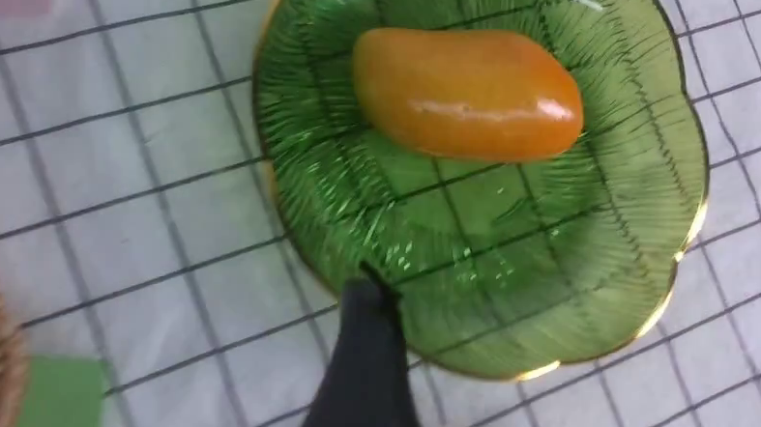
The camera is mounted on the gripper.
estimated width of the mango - 60 mm
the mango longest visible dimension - 106 mm
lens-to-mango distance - 389 mm
